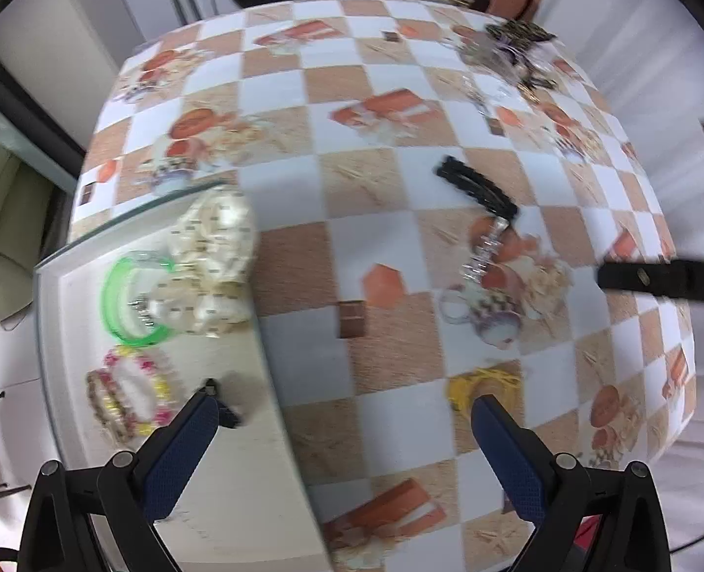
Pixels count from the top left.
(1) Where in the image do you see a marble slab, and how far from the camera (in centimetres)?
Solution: marble slab not found
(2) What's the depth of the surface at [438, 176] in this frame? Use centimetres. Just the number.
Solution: 23.9
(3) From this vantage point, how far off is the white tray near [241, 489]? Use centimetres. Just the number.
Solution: 17.0
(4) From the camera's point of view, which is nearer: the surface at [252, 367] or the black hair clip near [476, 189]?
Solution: surface at [252, 367]
